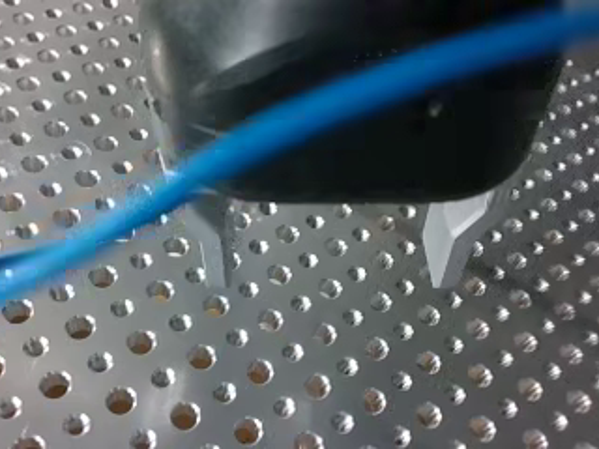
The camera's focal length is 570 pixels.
How far are point x=427, y=322 and point x=487, y=322 from each other?
A) 125 millimetres
B) 74 millimetres
C) 26 millimetres
D) 43 millimetres
C
How far are point x=120, y=354 and point x=21, y=186 from each other?
A) 77 millimetres
B) 124 millimetres
A
How far are point x=521, y=236 and point x=468, y=371 from each other?
A) 78 millimetres
B) 21 millimetres
C) 40 millimetres
D) 11 millimetres
A
Pick the farther one: point x=120, y=354 or point x=21, y=186.
A) point x=21, y=186
B) point x=120, y=354
A
